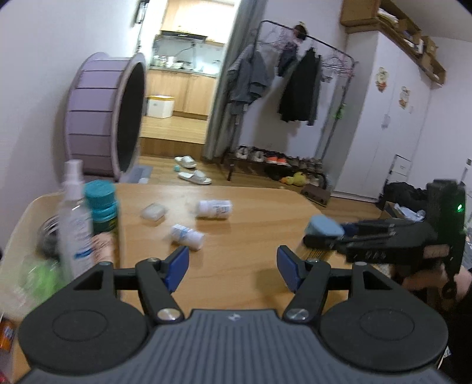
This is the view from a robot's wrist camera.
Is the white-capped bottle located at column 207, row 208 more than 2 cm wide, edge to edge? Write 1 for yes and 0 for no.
1

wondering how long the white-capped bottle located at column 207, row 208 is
close to 6 cm

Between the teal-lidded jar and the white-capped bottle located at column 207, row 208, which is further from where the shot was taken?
The white-capped bottle sits farther back.

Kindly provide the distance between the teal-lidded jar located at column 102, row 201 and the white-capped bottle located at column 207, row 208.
~19 cm

